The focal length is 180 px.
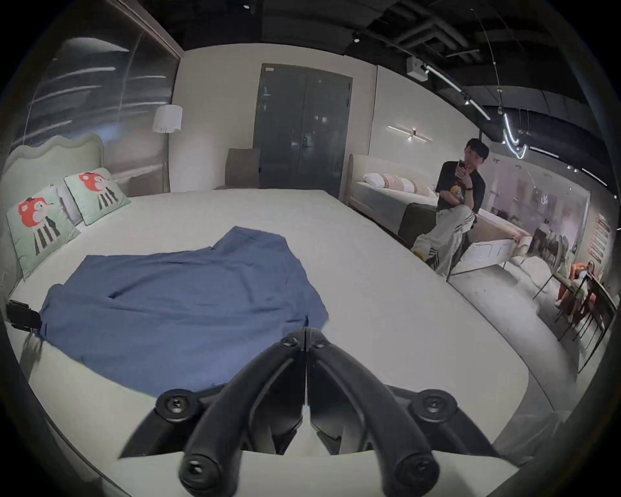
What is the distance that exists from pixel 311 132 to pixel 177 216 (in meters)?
2.53

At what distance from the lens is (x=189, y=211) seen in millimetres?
676

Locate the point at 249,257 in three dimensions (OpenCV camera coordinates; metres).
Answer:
(-0.135, 0.018, 0.394)

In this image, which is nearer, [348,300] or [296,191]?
[348,300]

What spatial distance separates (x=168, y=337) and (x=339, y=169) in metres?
3.07

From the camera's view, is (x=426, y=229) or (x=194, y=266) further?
(x=426, y=229)

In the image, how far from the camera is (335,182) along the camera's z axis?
2.91 metres

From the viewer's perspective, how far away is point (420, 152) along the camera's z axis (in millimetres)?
2890

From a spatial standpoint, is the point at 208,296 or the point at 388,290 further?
the point at 388,290

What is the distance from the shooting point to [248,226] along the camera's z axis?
1.850ft

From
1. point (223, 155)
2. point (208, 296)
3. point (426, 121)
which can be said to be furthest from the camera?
point (426, 121)

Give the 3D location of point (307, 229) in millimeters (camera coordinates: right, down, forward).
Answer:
(-9, -64, 591)

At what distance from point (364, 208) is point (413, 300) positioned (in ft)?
7.42

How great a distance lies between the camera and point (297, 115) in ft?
7.44

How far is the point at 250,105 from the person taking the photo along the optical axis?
2.04 m

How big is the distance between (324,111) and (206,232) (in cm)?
280.7

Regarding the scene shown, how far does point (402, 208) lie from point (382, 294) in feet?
5.37

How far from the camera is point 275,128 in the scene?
230.4 cm

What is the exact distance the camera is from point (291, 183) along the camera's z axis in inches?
108.67

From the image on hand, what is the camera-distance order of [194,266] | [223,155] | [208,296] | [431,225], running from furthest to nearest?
[223,155] → [431,225] → [194,266] → [208,296]

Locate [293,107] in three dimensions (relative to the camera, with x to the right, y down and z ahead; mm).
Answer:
(-254, -2103, 2201)

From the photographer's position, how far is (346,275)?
1.255ft

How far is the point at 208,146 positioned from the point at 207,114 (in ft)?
1.66
